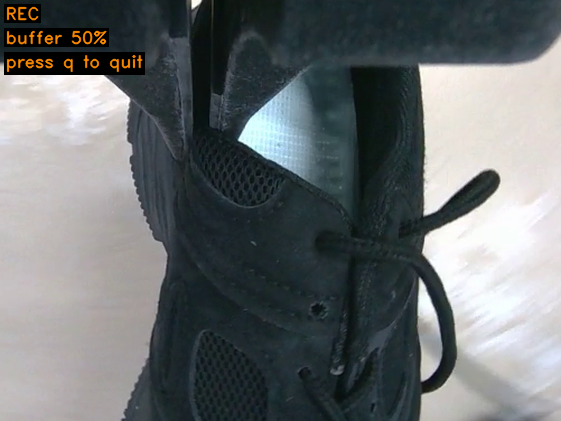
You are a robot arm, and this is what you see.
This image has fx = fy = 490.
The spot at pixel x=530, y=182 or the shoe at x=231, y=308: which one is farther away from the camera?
The spot at pixel x=530, y=182.
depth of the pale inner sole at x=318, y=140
14.0 centimetres.
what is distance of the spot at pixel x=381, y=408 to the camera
14.5 centimetres.
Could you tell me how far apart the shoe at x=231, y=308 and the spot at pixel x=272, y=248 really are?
2.0 centimetres.
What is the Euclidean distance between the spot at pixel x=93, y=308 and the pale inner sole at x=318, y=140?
22.5 centimetres.
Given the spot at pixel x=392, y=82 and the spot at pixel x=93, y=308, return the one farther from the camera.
The spot at pixel x=93, y=308.
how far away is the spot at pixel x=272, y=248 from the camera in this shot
12.4 centimetres.
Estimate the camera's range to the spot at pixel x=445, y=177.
33.3 centimetres.
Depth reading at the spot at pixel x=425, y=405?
31.6 centimetres.
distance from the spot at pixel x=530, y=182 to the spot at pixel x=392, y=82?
23.0 centimetres.
